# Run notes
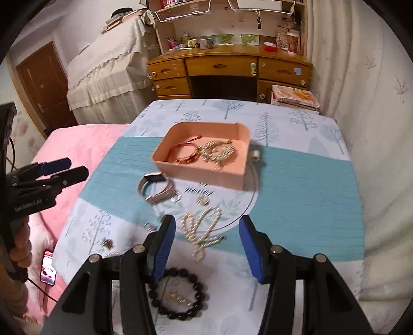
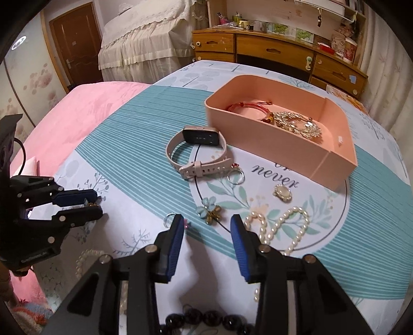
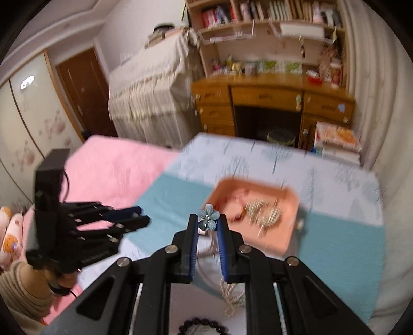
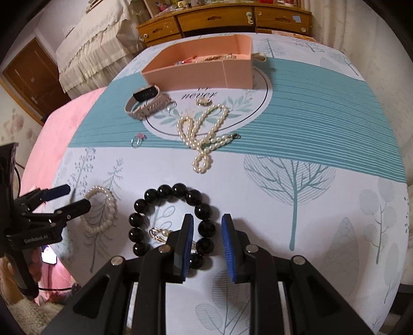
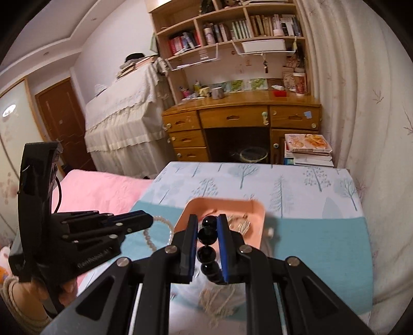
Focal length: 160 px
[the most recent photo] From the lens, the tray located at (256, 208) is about 0.331 meters away.
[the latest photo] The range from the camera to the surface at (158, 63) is 1.060 meters.
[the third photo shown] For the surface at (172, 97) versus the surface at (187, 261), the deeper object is the surface at (172, 97).
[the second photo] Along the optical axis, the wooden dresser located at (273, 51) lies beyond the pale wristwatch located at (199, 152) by 0.465 meters.
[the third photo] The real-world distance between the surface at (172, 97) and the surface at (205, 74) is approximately 0.383 meters.
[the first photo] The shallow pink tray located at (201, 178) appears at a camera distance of 0.280 meters.
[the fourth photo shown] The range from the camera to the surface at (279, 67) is 0.202 meters.
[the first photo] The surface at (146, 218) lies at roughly 0.268 meters from the camera.
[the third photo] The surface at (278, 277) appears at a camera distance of 0.061 meters.
